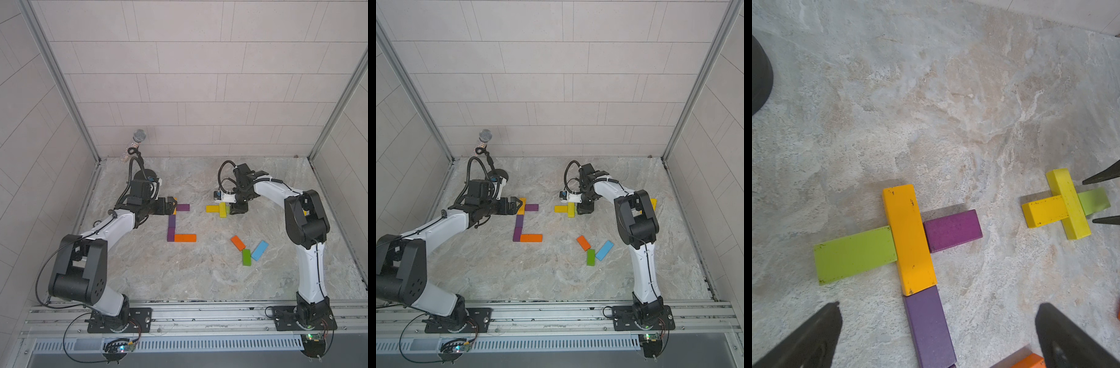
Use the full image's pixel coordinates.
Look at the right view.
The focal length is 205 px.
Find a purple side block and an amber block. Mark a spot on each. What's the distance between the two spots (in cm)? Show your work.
Purple side block: pixel (952, 231), depth ≈ 19.9 cm
Amber block: pixel (908, 238), depth ≈ 18.2 cm
Gap in the image plane ≈ 4.0 cm
Depth gap = 19.9 - 18.2 = 1.7 cm
Total distance = sqrt(gap in the image plane^2 + depth gap^2) = sqrt(4.0^2 + 1.7^2) = 4.3 cm
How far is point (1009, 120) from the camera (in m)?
0.289
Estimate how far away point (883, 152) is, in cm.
21.0
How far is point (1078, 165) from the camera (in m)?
0.317
